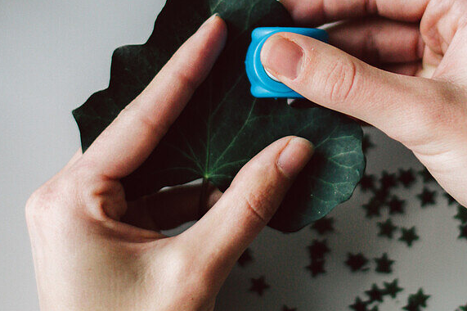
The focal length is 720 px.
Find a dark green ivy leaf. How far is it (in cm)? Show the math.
Location: (225, 94)
Endpoints: (163, 8), (320, 216)
Span in the image = √((320 − 163)² + (216 − 8)²) = 261 px
True span ≈ 9.5 cm
Depth = focal length × true span ÷ span in the image = 720 × 9.5 ÷ 261 = 26.2 cm
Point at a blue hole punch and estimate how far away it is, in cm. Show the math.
Location: (258, 69)
Endpoints: (253, 96), (293, 27)
Span in the image = √((293 − 253)² + (96 − 27)²) = 80 px
True span ≈ 2.8 cm
Depth = focal length × true span ÷ span in the image = 720 × 2.8 ÷ 80 = 25.2 cm
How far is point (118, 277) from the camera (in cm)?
23.5
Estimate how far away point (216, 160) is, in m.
0.267
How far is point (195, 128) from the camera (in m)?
0.265
